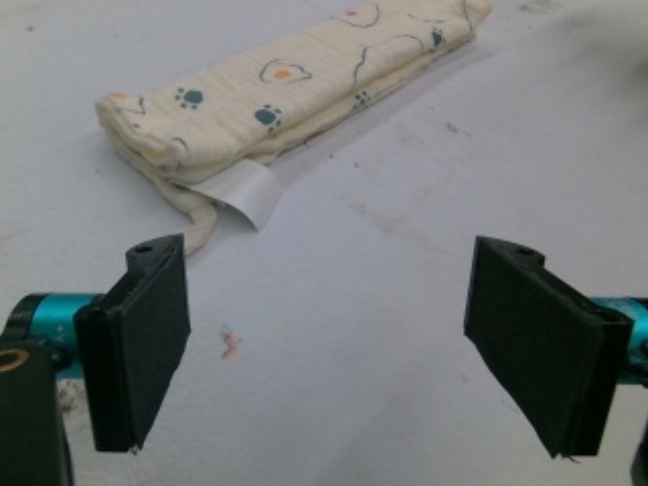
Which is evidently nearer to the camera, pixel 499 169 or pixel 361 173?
pixel 361 173

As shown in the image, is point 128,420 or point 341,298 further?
point 341,298

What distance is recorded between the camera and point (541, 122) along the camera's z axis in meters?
0.29

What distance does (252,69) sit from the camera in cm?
24.4

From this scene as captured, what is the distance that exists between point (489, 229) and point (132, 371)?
189 mm

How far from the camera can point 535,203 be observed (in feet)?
0.78

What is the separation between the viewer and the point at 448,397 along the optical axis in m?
0.16

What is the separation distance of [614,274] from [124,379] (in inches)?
8.74

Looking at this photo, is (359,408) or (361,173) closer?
(359,408)

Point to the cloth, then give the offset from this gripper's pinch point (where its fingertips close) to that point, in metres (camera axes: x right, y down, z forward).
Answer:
[282, 96], offset (-0.021, -0.083, 0.111)

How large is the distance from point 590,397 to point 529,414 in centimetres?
1.4

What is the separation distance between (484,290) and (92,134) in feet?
0.68

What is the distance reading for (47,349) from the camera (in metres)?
0.06

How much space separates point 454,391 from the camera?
163 mm

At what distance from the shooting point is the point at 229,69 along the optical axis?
0.24 m

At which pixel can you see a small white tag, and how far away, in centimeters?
(246, 193), 19.7 centimeters

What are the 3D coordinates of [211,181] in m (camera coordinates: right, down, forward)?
(-0.051, -0.028, 0.196)

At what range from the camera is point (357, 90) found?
0.834 feet

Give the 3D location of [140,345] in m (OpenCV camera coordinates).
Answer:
(-0.031, 0.018, 0.073)
